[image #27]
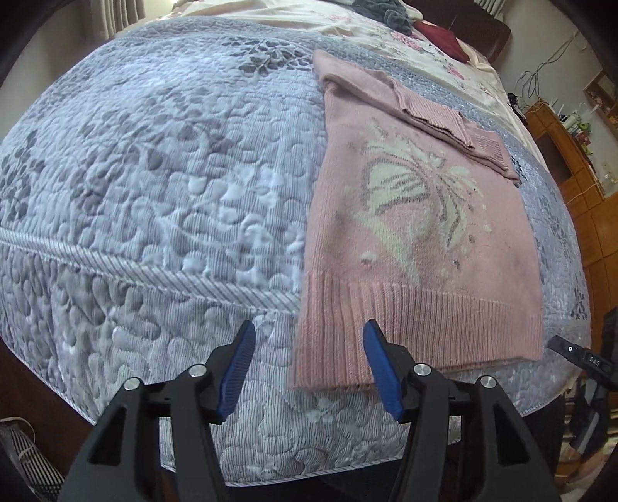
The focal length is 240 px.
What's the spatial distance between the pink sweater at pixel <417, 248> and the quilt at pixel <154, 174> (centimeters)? 24.3 centimeters
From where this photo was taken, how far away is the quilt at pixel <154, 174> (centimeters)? 16.0 centimeters
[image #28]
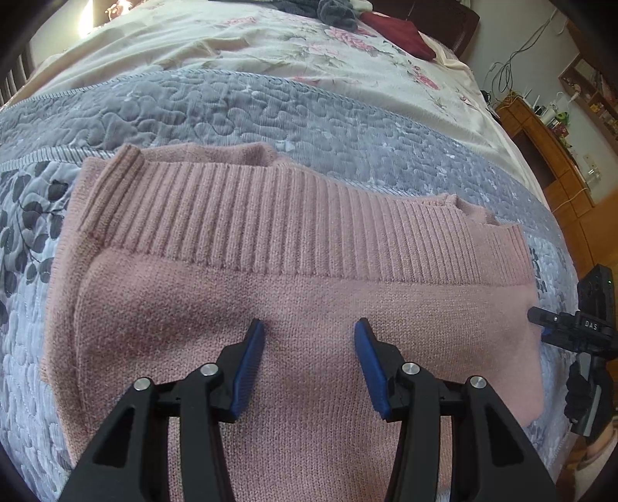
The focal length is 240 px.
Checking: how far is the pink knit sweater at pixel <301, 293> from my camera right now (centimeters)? 13.0 centimeters
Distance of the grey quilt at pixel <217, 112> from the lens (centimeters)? 18.7 centimeters
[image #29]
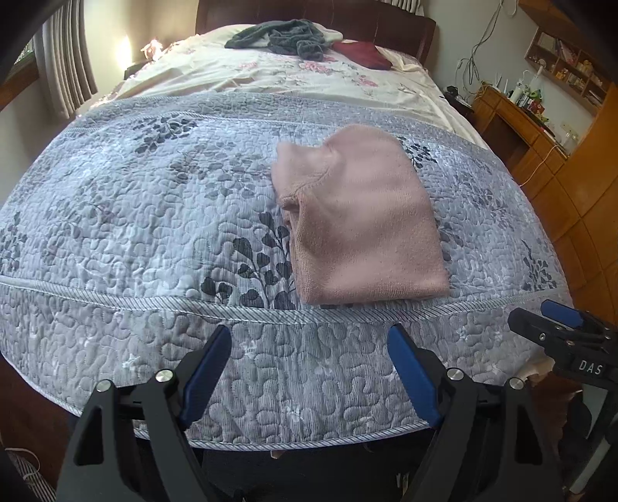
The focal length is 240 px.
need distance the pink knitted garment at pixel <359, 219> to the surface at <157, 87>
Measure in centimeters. 89.6 centimeters
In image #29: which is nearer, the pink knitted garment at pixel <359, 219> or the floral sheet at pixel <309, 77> The pink knitted garment
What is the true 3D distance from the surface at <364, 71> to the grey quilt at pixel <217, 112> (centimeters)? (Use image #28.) 35.9 centimeters
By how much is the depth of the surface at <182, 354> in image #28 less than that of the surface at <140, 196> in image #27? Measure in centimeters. 5.7 centimeters
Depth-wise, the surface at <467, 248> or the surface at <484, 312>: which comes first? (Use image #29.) The surface at <484, 312>
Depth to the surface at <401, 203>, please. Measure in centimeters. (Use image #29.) 29.7 centimeters
